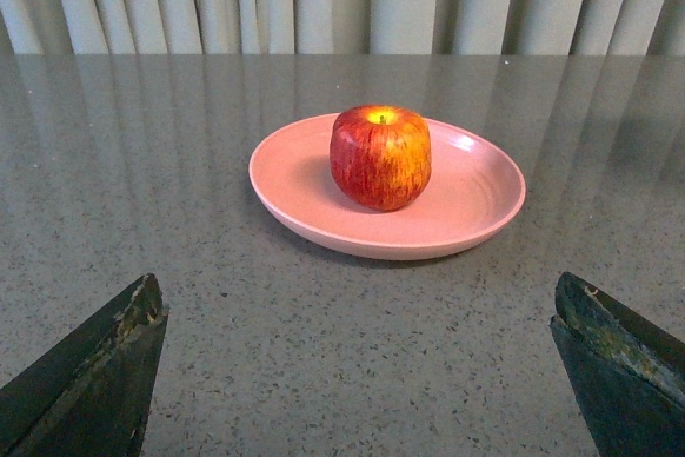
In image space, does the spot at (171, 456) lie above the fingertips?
No
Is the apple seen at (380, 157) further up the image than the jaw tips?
Yes
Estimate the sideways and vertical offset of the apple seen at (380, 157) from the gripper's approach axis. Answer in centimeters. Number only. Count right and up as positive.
[3.8, -6.7]
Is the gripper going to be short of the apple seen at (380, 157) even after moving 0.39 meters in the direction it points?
No
